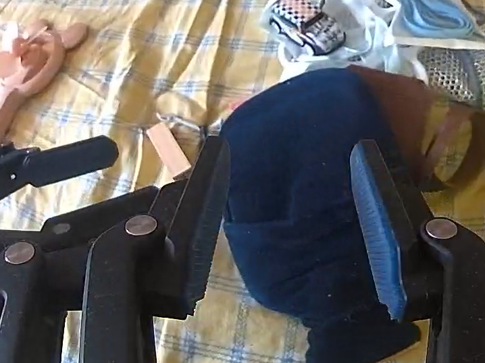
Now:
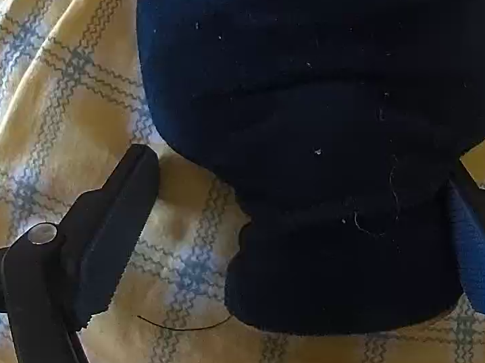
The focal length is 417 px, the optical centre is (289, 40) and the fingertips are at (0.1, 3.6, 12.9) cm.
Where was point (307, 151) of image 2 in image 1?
[324, 295]
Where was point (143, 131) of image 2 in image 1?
[246, 301]
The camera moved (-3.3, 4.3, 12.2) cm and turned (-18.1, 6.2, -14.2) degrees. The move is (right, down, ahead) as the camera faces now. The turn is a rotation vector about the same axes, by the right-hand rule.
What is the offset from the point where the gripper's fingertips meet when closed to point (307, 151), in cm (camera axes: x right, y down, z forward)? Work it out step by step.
In image 1: (324, 295)
Lens distortion: too large to triangulate
Depth: about 8.8 cm
Right of the camera = (x - centre x) * depth / focal length = (307 - 289) * 8.8 / 417 = 0.4 cm
Down from the camera = (y - centre y) * depth / focal length = (151 - 40) * 8.8 / 417 = 2.3 cm
From the fingertips = (right, down, depth) - fingertips = (0.4, 2.3, 8.8) - (0.1, 3.6, 12.9) = (0.3, -1.3, -4.1) cm
Is that point where the fingertips would close? no
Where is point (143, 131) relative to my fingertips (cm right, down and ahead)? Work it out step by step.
In image 1: (246, 301)
Lens distortion: too large to triangulate
Depth: about 11.8 cm
Right of the camera: about -4.4 cm
Down from the camera: about 2.8 cm
From the fingertips = (right, down, depth) - fingertips = (-4.4, 2.8, 11.8) - (0.1, 3.6, 12.9) = (-4.5, -0.8, -1.1) cm
Is that point where the fingertips would close? maybe
